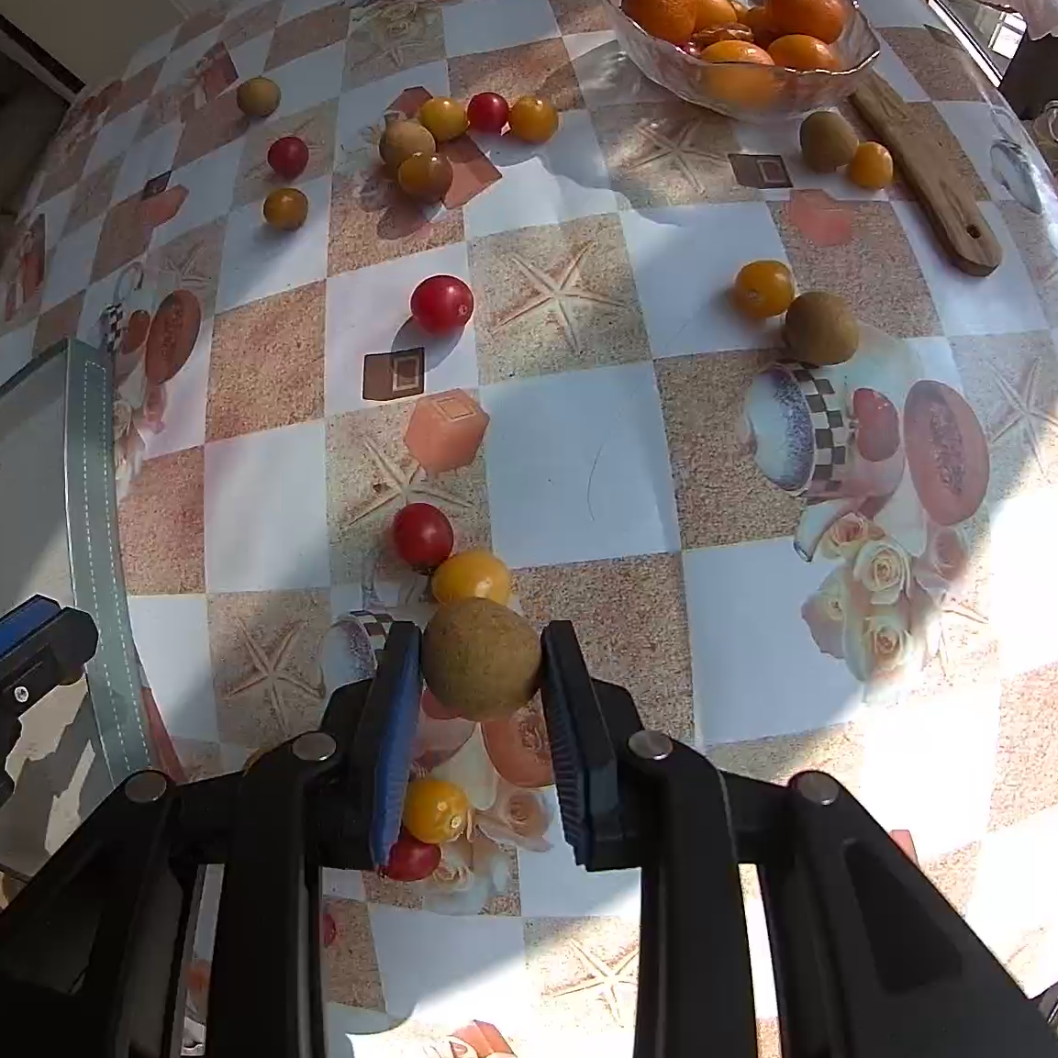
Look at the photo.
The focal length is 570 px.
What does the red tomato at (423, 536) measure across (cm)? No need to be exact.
2 centimetres

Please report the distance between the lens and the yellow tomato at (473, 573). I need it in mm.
173 millimetres

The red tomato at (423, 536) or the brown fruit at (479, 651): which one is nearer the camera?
The brown fruit

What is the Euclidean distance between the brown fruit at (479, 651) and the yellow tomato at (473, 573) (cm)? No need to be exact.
6 centimetres

